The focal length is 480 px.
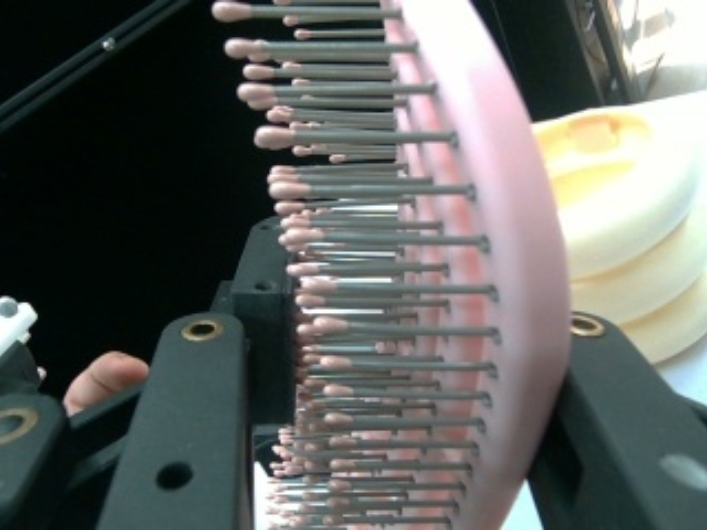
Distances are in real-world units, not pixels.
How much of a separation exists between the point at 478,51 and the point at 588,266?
0.162 meters

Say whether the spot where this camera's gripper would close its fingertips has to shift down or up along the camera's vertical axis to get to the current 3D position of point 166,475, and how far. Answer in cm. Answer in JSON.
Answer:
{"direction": "down", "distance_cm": 1.7}

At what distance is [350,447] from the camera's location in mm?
90

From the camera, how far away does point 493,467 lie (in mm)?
73

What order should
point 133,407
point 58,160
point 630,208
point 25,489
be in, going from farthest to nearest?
point 58,160 > point 630,208 > point 133,407 > point 25,489

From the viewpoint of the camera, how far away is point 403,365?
3.01 inches

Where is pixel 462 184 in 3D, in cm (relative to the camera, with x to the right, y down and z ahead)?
(1.4, -1.1, 6.4)

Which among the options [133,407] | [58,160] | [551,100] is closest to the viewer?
[133,407]

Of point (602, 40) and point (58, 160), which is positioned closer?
point (58, 160)

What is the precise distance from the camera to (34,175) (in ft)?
3.137

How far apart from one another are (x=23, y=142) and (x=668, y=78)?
1978 millimetres

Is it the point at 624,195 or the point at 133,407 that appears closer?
the point at 133,407

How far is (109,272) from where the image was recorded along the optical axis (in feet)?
3.533

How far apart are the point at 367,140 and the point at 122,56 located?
112.0 cm

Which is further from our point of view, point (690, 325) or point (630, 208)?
point (690, 325)

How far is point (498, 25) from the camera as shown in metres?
1.241

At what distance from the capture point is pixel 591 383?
2.57 inches

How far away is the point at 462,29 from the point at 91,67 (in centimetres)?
110.6

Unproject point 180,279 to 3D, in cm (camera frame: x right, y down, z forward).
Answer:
(-42.8, 3.5, 116.1)

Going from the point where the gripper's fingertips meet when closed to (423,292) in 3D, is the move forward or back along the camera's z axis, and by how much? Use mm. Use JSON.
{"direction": "back", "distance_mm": 39}

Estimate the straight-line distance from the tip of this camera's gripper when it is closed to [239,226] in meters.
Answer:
1.146

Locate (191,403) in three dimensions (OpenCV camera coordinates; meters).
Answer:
(-0.021, 0.018, 0.060)

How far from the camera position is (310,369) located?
91 millimetres

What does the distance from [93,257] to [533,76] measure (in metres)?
1.228

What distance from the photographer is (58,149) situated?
96.8 cm

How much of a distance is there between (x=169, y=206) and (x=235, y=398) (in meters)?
1.148

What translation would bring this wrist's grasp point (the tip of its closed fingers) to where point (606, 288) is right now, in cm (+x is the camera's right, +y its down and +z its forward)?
(10.3, 0.3, 9.5)
